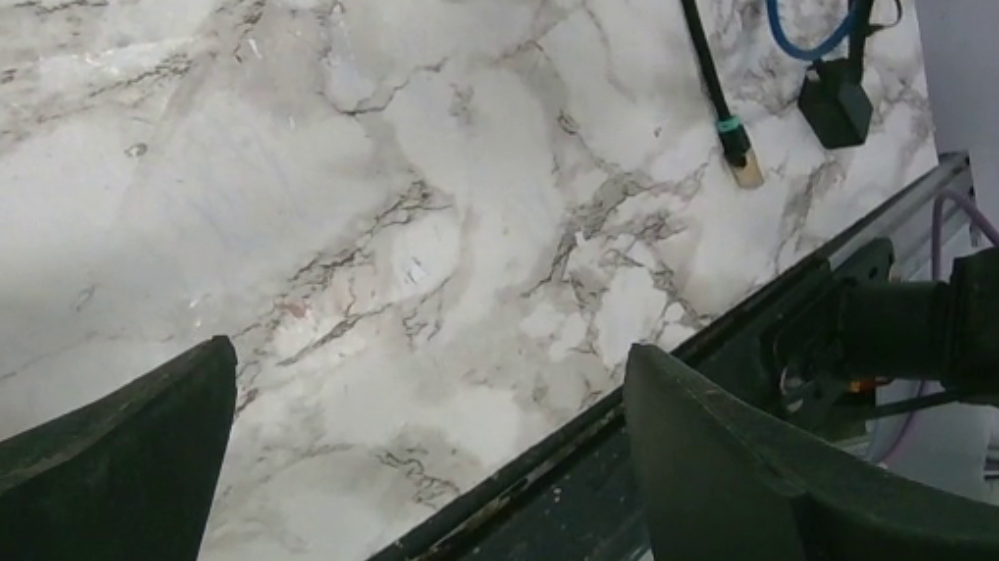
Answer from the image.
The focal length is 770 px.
Q: To keep clear of the plug seen at x=835, y=104, which way should the gripper head, right or left, from the camera's view?
A: left
Q: Which side of the plug seen at x=835, y=104 is its near side to the gripper, right or left, as the camera sees it?
A: left
